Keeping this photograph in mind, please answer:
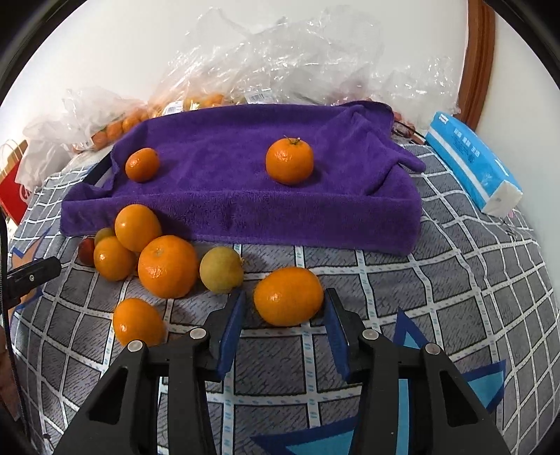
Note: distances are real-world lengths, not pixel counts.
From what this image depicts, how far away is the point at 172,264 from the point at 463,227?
23.5 centimetres

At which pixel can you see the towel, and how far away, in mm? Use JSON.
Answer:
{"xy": [226, 168], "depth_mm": 205}

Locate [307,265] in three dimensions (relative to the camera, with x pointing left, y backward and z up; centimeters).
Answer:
(-1.6, -13.9, -1.8)

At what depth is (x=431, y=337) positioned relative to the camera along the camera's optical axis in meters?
0.100

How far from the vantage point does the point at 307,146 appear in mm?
171

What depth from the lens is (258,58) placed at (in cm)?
26.3

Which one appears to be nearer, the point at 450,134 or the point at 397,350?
the point at 397,350

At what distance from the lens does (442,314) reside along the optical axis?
106 millimetres

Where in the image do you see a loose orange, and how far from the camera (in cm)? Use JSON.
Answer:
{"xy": [288, 296], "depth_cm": 9.9}

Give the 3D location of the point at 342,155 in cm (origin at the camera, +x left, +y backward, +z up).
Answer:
(-6.4, -21.7, 8.9)

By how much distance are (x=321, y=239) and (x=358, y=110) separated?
224 millimetres

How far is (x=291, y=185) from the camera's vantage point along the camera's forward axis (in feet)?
0.600

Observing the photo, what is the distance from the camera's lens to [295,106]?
25.5 centimetres

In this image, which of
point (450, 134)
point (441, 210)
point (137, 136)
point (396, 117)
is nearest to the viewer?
point (441, 210)

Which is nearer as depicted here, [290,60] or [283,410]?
[283,410]

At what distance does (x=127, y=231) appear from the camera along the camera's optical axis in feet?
0.364

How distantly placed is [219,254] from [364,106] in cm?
29.3

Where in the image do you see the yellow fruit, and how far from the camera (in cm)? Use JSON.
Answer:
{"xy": [222, 268], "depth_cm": 11.5}

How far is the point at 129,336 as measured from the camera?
83 millimetres

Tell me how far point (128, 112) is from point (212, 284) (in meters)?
0.445
